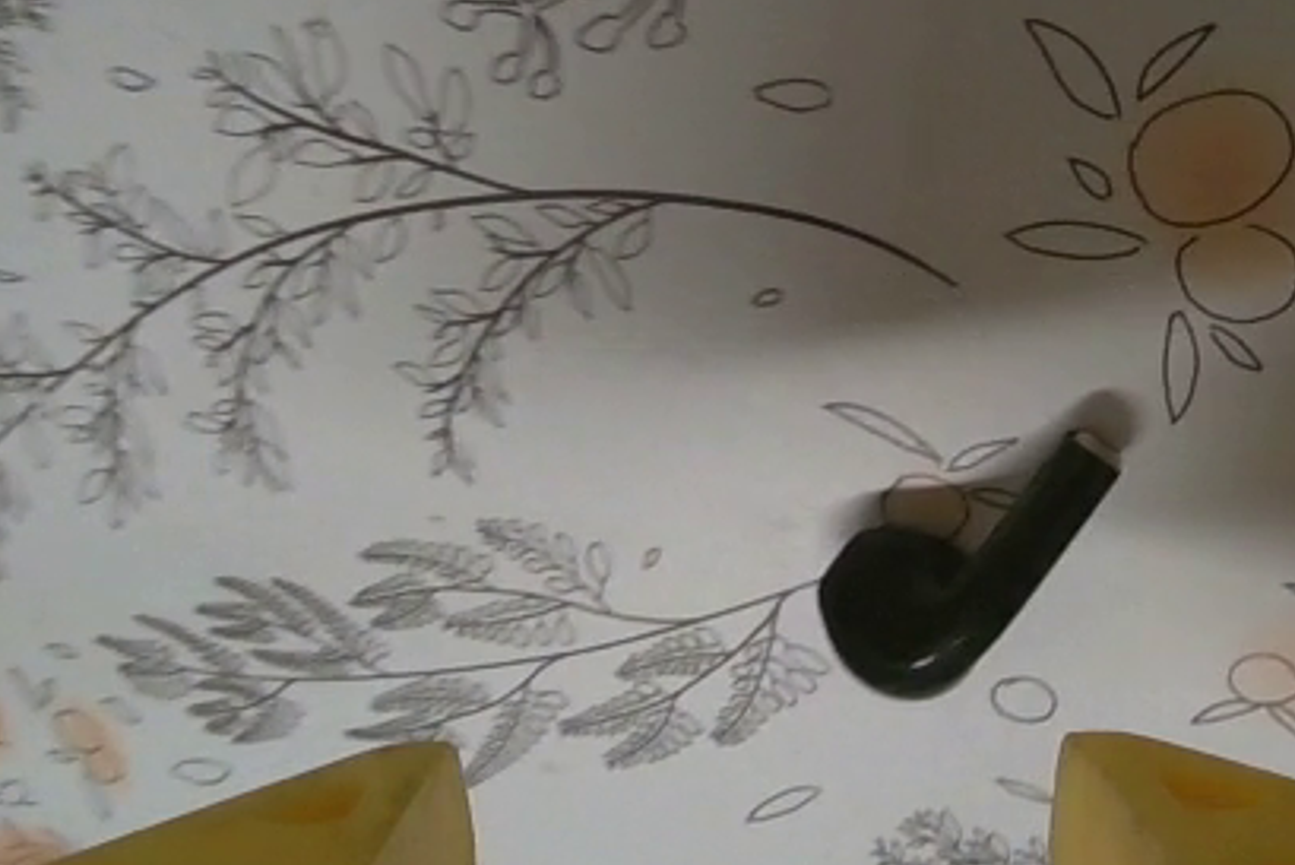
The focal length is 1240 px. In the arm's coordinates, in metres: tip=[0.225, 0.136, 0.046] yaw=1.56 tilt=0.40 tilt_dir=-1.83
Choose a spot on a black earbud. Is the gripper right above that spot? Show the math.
Black earbud: at (960, 571)
Spot straight below the gripper: (871, 598)
Offset right in the picture: about 0.008 m
Offset up in the picture: about 0.003 m
Picture right, in the arm's axes = (cos(yaw), sin(yaw)) = (cos(1.56), sin(1.56)) = (0.011, 1.000)
Picture up, in the arm's axes = (-sin(yaw), cos(yaw)) = (-1.000, 0.011)
Move = offset right * picture right + offset up * picture up = 0.008 * (0.011, 1.000) + 0.003 * (-1.000, 0.011) = (-0.003, 0.008) m
Goal = tip + move = (0.225, 0.136) + (-0.003, 0.008) = (0.222, 0.144) m
Distance to move = sqrt((-0.003)^2 + 0.008^2) = 0.009 m
Lined up (within 0.02 m)? 0.009 < 0.02, so yes
